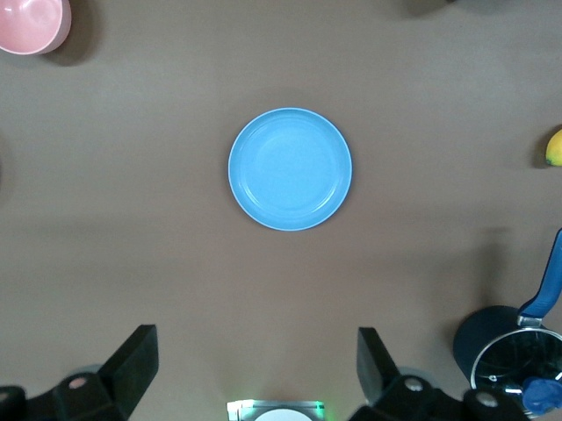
[request] What is the full left/right, up/down, forward/back move of the jaws toward the blue plate located at (290, 169)? [centimeters] Return JSON. Count left and down and forward as positive.
[reply] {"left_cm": -2.6, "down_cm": -8.3, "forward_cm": 41.3}
